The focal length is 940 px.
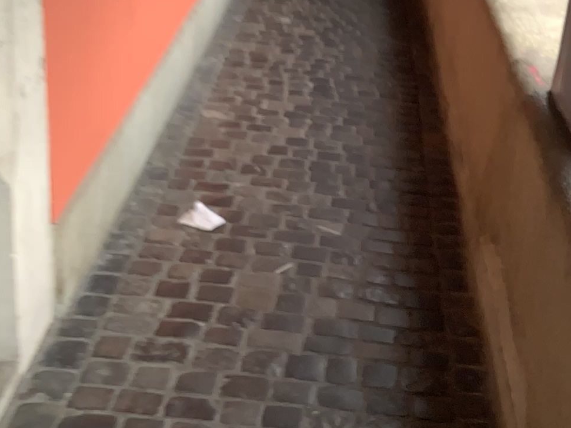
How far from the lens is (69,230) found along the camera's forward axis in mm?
2334

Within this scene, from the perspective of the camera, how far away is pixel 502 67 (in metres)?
2.73

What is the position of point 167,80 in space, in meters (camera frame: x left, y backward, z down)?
(0.43, -3.52, -0.49)

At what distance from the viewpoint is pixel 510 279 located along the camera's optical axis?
7.38 feet

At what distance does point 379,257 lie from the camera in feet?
9.22

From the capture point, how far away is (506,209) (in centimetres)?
240

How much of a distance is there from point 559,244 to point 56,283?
118 cm

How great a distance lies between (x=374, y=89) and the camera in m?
4.22

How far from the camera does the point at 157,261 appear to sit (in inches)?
106

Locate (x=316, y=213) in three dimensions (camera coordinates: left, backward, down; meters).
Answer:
(-0.10, -3.06, 0.00)

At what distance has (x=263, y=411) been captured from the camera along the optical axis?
210 centimetres

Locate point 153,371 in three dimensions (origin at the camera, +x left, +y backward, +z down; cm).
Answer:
(30, -222, 36)

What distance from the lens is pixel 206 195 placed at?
3.10 m
